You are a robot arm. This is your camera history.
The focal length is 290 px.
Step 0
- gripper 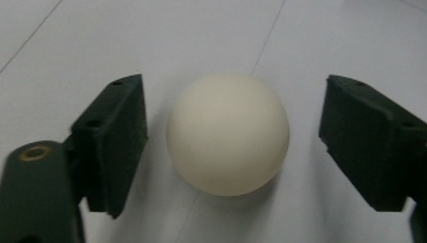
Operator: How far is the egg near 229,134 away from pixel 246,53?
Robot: 6.5 cm.
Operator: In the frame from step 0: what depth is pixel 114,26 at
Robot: 13.0 cm.
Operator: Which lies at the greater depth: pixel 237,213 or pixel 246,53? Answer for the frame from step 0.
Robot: Pixel 246,53.
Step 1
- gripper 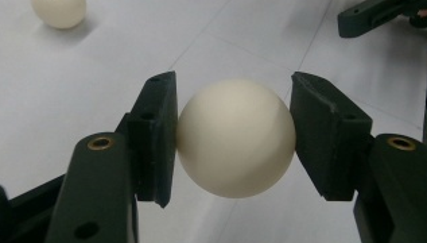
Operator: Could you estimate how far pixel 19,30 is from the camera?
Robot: 23.9 cm.
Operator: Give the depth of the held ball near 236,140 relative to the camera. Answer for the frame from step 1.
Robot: 9.5 cm.
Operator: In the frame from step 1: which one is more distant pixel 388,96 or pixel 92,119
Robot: Pixel 388,96.
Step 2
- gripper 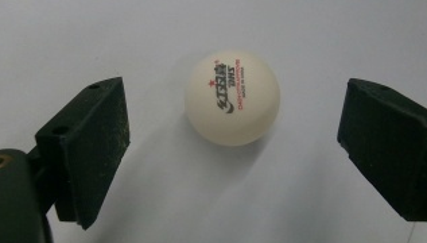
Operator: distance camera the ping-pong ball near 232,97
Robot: 10.4 cm.
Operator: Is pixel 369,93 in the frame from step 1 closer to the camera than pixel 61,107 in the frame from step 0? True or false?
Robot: False.
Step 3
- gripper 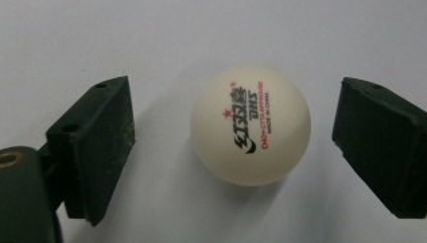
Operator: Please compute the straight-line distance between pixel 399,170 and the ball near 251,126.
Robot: 4.1 cm.
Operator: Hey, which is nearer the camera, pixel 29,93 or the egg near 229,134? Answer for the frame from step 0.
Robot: The egg near 229,134.
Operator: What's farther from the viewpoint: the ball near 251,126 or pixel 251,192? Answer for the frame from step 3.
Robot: Pixel 251,192.
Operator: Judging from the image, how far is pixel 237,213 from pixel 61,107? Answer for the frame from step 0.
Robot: 7.9 cm.
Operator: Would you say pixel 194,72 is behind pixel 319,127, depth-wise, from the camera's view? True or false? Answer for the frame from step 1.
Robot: True.
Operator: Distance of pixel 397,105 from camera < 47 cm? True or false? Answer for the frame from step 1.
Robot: True.
